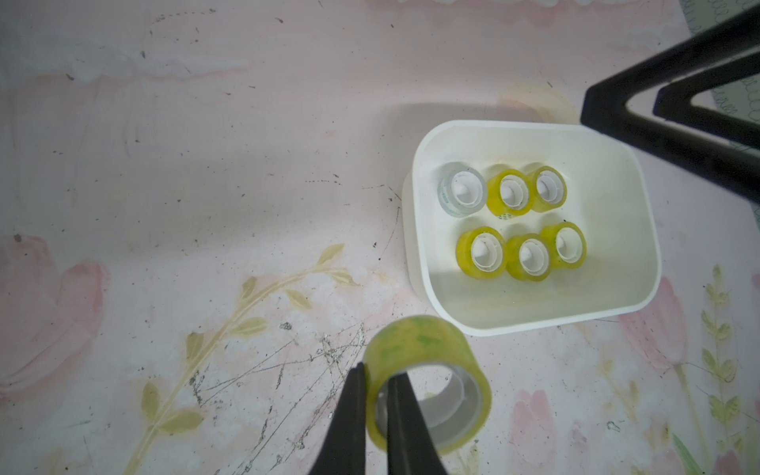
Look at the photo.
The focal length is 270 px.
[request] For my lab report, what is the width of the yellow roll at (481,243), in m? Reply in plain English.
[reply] Just about 0.05m.
